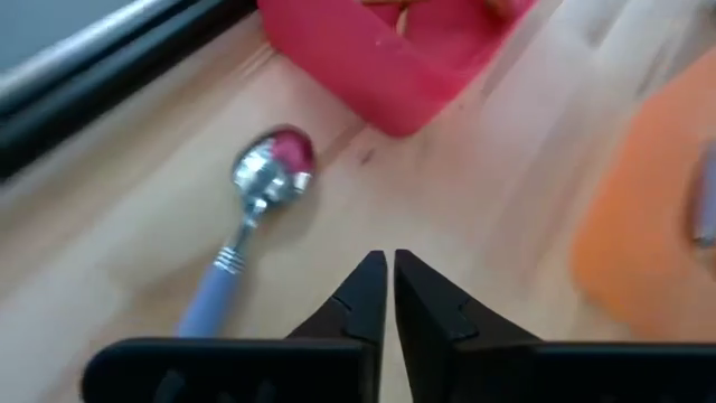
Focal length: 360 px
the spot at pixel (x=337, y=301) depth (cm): 7
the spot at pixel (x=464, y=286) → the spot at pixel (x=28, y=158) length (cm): 21
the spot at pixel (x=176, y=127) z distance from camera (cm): 18
